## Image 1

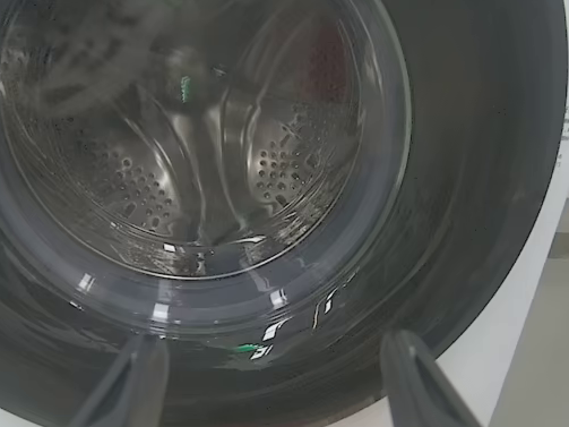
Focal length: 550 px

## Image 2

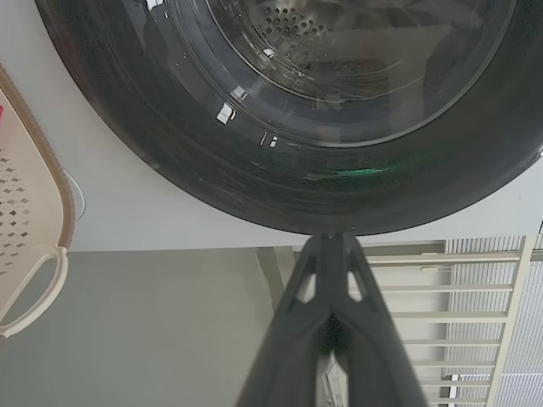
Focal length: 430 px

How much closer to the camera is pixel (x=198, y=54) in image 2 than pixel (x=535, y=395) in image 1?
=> 18.2 inches.
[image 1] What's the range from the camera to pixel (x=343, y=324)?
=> 17.4 inches.
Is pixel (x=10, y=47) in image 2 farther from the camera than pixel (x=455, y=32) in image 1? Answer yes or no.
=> Yes.
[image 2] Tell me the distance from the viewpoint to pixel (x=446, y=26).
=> 15.5 inches.
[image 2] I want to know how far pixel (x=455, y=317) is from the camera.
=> 70.9 inches.
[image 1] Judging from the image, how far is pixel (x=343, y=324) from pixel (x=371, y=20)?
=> 8.8 inches.
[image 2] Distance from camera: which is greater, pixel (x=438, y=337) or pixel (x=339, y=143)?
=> Pixel (x=438, y=337).
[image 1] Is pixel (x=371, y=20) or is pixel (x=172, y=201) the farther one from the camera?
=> Pixel (x=172, y=201).
